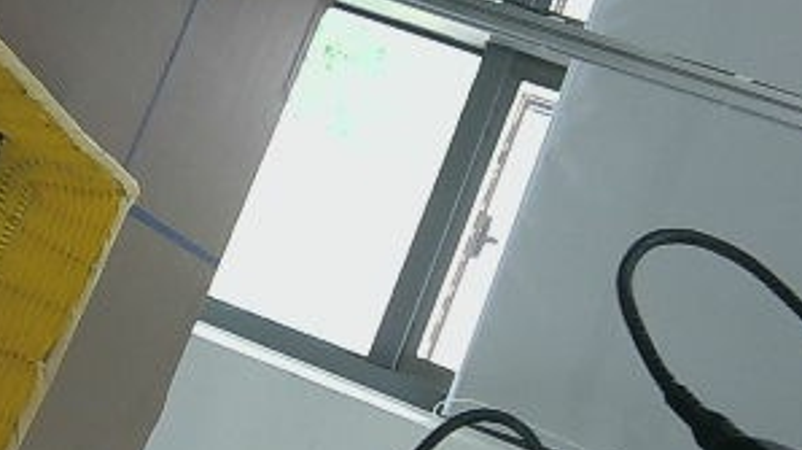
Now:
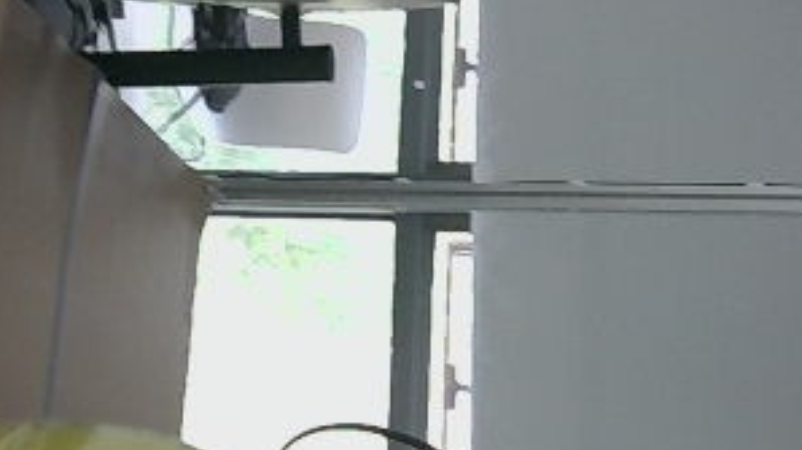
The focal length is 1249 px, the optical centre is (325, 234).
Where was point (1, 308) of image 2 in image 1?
[126, 25]
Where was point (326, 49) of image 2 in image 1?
out of view
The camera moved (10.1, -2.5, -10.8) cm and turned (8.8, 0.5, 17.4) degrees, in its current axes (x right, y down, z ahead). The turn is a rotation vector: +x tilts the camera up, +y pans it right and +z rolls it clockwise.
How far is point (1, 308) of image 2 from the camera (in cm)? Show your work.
In image 1: (126, 25)
Lens distortion: small
Corrected for the turn = (126, 25) rotated by (-8.8, -0.5, -17.4) degrees = (93, 285)
Disparity in x = 93 − 1 = 92 px
Pixels from centre = 93 − 325 = -232 px
Depth = (focal length × move right − pixels from centre × move ahead) / disparity = (1249 × 10.1 − (-232) × (-10.8)) / 92 = (12614.9 − 2505.6) / 92 = 10109.3 / 92 = 109.9 cm
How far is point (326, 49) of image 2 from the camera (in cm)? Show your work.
In image 1: out of view, so can't triangulate
Depth by eye ≈ 132.1 cm
